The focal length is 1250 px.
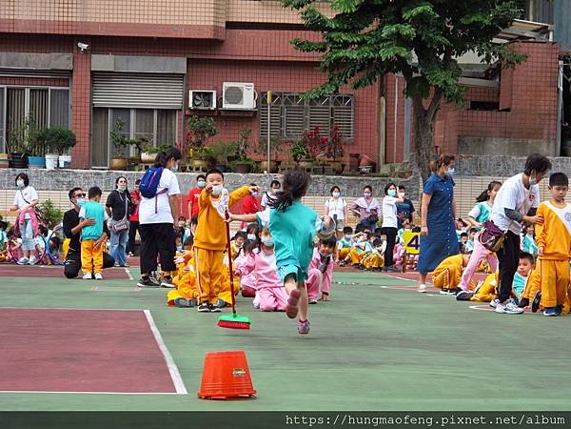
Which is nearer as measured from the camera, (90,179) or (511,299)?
(511,299)

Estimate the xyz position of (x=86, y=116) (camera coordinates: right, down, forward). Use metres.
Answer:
(-5.77, -2.82, 36.28)

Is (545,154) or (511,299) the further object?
(545,154)

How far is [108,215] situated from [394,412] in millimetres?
17757

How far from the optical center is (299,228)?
1251cm

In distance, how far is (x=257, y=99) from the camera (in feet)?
121

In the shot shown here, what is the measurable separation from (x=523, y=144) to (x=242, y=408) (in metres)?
26.0

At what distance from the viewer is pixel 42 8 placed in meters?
35.3

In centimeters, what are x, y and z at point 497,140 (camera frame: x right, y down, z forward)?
(554, -193, 3284)

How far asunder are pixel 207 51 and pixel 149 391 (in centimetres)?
2858

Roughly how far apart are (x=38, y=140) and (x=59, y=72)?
3552 millimetres

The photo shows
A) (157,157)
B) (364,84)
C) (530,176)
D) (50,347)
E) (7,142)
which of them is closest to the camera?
(50,347)

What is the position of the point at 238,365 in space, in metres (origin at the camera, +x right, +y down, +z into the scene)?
(-0.31, 0.99, 8.23)

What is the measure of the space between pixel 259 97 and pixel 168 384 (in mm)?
28429

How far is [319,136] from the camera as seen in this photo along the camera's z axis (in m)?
35.0

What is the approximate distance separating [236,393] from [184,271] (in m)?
7.82

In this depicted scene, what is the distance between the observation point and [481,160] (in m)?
31.8

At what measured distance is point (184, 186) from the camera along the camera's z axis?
3194 cm

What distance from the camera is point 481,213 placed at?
744 inches

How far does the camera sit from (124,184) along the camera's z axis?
25.4 metres

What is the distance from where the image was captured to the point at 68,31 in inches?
1390

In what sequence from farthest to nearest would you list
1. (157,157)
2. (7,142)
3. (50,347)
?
(7,142) > (157,157) > (50,347)

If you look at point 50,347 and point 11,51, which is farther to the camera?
point 11,51
